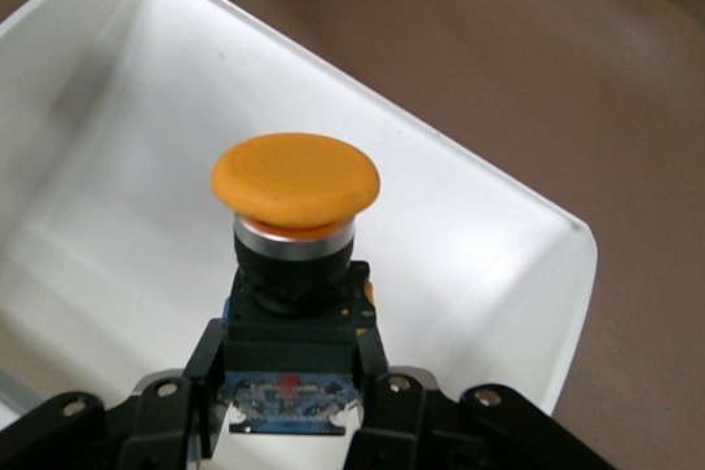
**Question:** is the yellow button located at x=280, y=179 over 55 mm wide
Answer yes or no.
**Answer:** no

